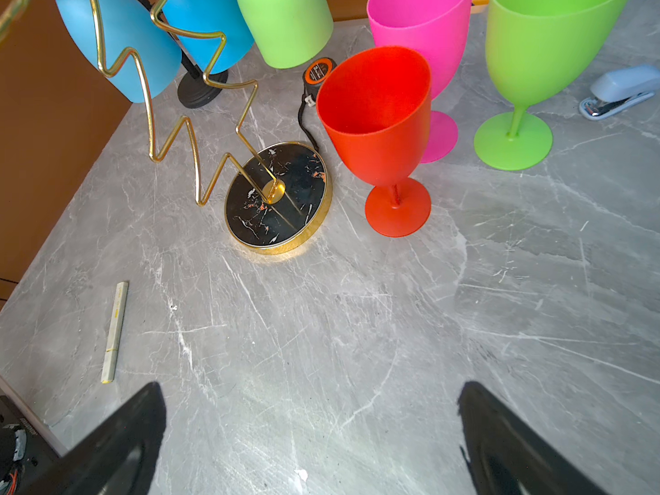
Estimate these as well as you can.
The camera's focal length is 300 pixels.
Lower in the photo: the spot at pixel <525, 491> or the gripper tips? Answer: the spot at pixel <525, 491>
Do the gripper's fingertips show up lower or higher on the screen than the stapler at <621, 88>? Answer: lower
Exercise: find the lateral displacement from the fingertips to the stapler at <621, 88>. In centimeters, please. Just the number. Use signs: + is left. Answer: -29.0
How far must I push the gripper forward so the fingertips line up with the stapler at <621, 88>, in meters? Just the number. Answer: 0.251
